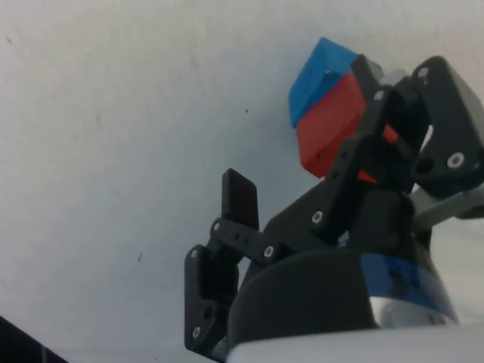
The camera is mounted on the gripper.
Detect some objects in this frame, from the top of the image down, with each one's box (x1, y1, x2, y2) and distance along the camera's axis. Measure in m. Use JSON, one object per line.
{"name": "blue block", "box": [289, 38, 358, 128], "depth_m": 0.298}
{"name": "red block", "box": [296, 73, 398, 182], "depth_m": 0.277}

